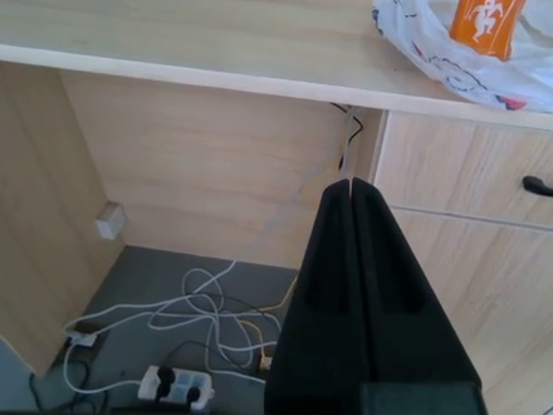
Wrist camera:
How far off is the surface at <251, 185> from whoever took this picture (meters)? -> 1.179
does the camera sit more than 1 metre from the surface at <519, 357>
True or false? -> false
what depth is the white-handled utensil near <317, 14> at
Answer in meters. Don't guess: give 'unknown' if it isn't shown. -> unknown
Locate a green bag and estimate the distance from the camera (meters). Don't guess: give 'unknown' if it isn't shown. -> unknown
